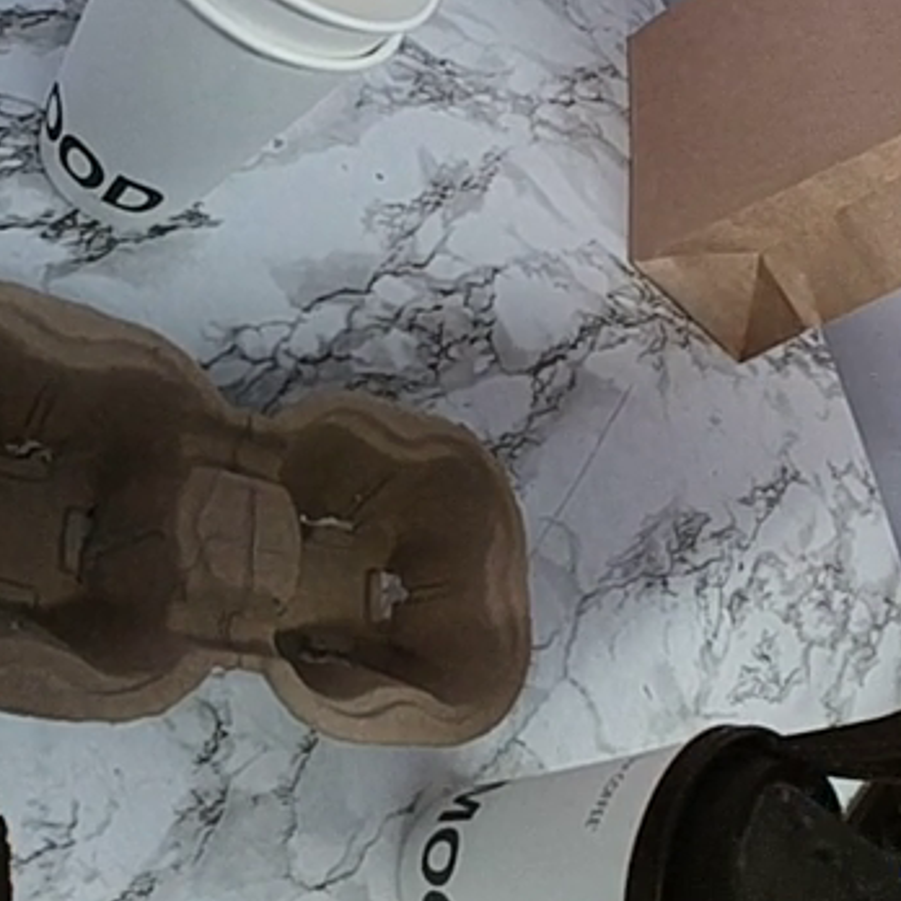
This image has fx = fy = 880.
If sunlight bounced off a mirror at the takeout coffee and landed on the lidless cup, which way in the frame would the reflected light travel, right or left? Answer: left
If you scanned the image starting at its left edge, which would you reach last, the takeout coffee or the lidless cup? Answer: the takeout coffee
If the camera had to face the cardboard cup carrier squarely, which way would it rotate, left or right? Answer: left
